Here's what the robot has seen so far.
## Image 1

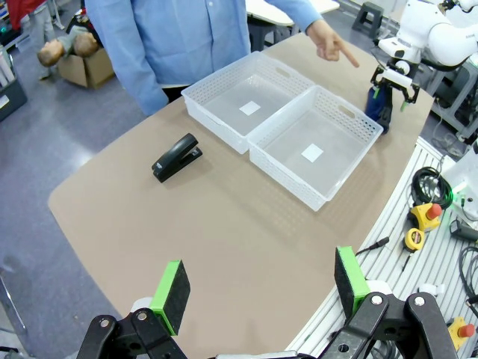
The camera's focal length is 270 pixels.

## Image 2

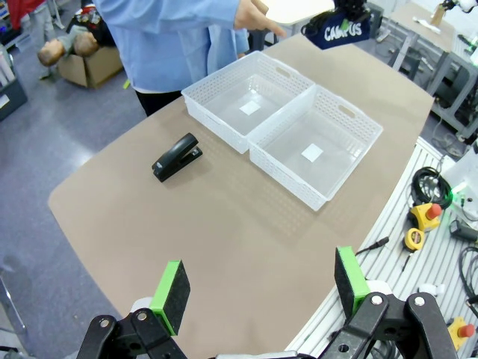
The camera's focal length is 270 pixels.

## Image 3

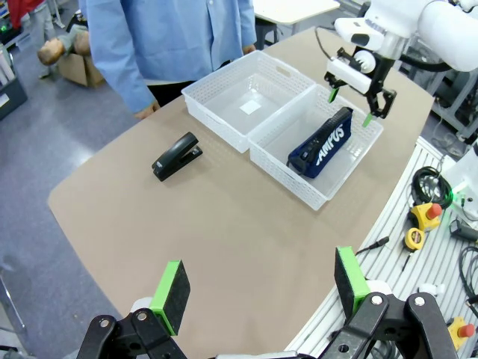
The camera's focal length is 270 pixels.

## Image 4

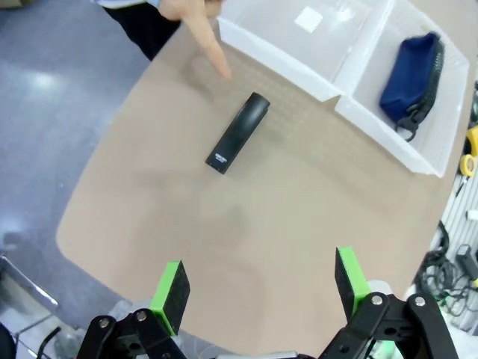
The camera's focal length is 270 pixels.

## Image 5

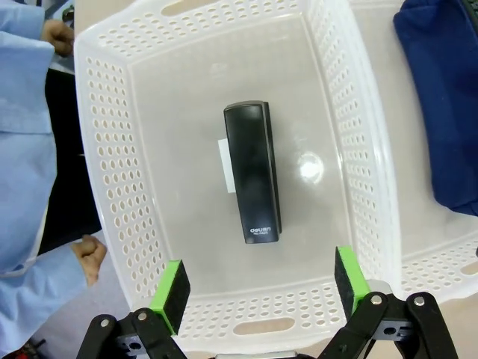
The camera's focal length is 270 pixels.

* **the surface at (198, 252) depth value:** 10 in
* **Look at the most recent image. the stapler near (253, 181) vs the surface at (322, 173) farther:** the surface at (322, 173)
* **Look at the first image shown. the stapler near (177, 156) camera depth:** 22 in
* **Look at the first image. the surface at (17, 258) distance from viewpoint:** 50 in
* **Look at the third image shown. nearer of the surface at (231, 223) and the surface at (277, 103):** the surface at (231, 223)
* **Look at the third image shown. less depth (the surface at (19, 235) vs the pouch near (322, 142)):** the pouch near (322, 142)
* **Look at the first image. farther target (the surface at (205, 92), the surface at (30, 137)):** the surface at (30, 137)
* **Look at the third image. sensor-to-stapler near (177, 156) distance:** 22 in
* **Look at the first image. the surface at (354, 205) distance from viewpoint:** 23 in
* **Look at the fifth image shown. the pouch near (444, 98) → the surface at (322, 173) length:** 5 in
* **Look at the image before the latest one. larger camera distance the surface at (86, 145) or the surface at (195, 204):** the surface at (86, 145)
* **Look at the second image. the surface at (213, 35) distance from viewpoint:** 27 in
